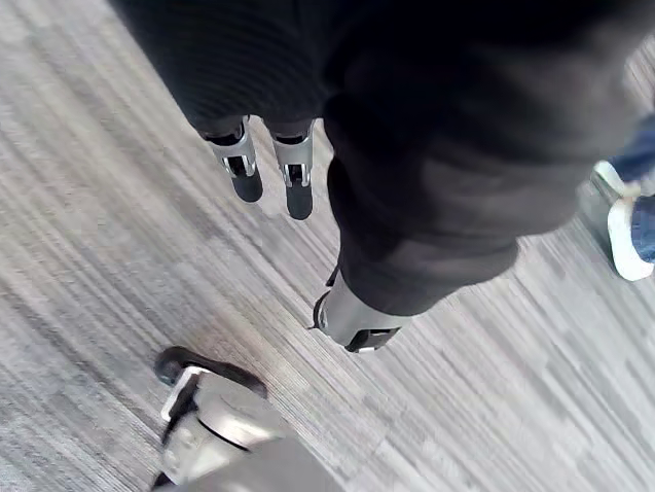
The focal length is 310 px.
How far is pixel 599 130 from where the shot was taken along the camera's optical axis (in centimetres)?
7.7

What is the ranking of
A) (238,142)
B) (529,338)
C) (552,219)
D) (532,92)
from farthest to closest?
(529,338) > (238,142) > (552,219) > (532,92)

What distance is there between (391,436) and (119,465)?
0.497 m

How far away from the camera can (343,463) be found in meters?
0.607

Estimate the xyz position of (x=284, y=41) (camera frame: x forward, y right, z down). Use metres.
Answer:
(0.063, -0.008, -0.040)

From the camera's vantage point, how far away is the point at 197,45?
0.218 feet

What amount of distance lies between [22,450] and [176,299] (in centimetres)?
31.0

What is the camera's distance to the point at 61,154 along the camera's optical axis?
1.771 ft

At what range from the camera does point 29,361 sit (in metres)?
0.490

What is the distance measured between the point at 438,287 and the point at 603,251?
1117mm

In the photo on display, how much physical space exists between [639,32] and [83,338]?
0.675 metres

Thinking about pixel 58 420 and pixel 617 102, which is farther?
pixel 58 420

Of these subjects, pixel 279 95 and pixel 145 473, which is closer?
pixel 279 95

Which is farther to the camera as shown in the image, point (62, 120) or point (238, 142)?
point (62, 120)

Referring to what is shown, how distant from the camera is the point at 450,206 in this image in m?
0.067

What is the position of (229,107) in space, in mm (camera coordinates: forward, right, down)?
(87, -27, -38)

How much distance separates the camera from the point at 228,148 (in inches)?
6.53

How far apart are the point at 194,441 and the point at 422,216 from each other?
313mm

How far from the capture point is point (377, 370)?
0.654 meters

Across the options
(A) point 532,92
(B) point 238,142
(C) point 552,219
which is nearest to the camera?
(A) point 532,92

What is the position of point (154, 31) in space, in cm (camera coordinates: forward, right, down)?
(6.5, -3.5, -4.3)

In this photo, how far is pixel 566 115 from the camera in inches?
2.85
